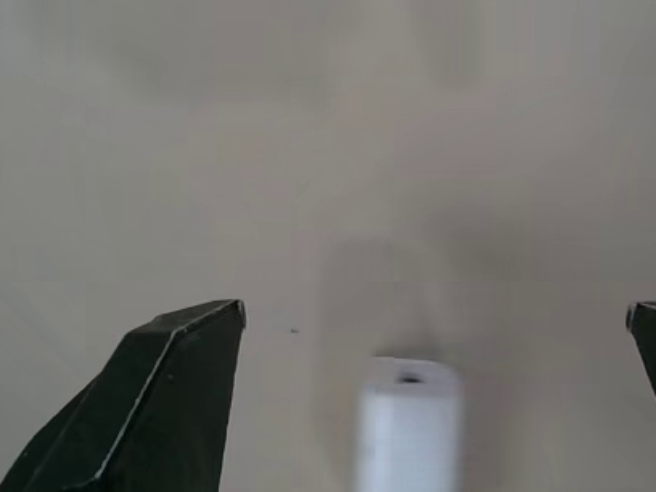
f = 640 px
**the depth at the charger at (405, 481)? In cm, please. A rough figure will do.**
14 cm.

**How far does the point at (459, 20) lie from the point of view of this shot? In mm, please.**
175 mm.

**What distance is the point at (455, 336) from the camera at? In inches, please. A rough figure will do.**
7 in.

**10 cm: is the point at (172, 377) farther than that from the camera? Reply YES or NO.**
NO.

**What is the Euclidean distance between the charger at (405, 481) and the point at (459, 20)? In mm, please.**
123 mm.

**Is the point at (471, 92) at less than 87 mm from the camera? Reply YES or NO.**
NO.

